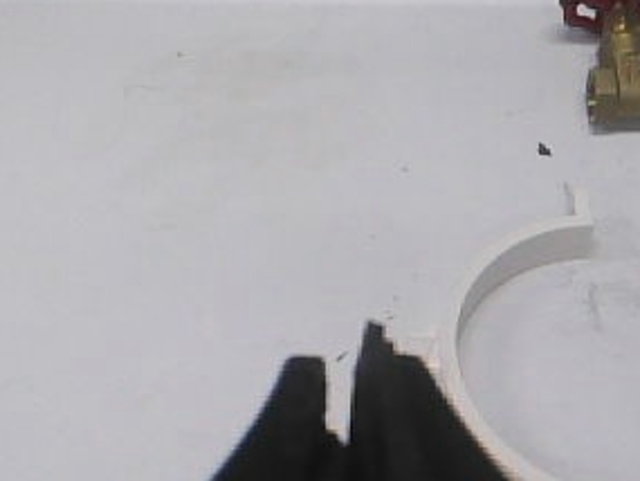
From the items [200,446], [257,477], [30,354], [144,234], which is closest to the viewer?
[257,477]

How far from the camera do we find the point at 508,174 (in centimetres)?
44.9

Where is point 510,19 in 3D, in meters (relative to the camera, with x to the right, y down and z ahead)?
(0.090, -0.104, 0.511)

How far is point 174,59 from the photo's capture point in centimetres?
49.9

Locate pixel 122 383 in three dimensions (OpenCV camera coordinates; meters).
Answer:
(-0.069, 0.050, 0.392)

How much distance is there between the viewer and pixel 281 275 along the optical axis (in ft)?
1.380

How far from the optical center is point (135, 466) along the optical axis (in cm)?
37.2

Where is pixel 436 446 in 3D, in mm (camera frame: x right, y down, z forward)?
(11, 18, 100)

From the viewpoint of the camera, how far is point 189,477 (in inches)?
14.51

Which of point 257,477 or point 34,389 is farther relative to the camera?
point 34,389

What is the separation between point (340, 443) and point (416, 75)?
0.377m

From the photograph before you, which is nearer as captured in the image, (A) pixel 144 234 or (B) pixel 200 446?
(B) pixel 200 446

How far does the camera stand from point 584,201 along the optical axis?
16.99 inches

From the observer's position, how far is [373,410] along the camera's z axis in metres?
0.115

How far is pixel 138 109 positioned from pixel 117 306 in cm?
10.6

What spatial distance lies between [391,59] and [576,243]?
0.130 metres

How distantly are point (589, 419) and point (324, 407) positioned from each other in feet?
0.899

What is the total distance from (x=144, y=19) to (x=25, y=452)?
22.6 centimetres

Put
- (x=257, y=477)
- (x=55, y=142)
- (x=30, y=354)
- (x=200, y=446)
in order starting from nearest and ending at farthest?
1. (x=257, y=477)
2. (x=200, y=446)
3. (x=30, y=354)
4. (x=55, y=142)

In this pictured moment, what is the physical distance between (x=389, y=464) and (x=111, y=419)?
0.301 meters

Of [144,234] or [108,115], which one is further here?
[108,115]

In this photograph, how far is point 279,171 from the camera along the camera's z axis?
0.454 metres

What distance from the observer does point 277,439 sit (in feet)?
0.344
